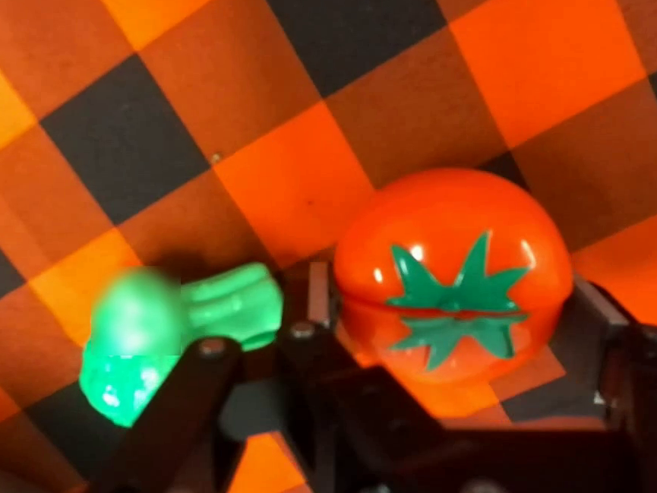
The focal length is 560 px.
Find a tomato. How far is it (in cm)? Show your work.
Position in the image: (452, 267)
Edge pixels: (337, 284), (570, 265)
Apparent span = sqrt((570 - 337)^2 + (284 - 265)^2) = 234 px
Physical span: about 6.0 cm
Depth = focal length * physical span / apparent span = 560 * 6.0 / 234 = 14.4 cm
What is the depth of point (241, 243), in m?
0.183
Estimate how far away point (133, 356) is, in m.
0.148
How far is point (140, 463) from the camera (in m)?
0.086
